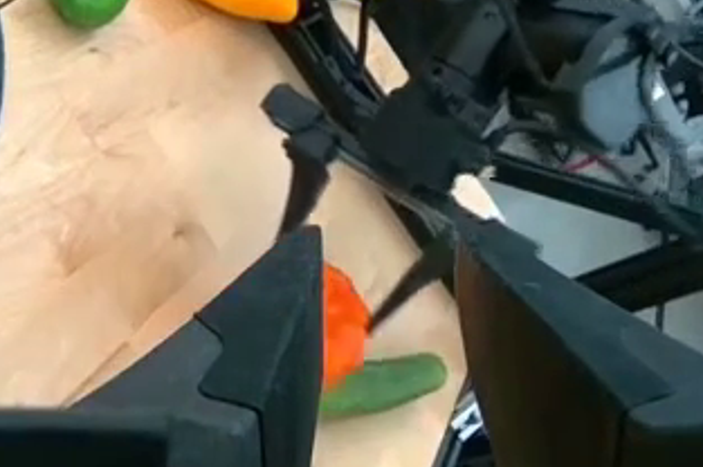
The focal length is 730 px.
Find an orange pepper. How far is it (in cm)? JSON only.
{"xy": [347, 313], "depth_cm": 41.5}
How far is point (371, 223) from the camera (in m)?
0.620
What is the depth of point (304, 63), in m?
0.633
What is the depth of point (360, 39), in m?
0.678
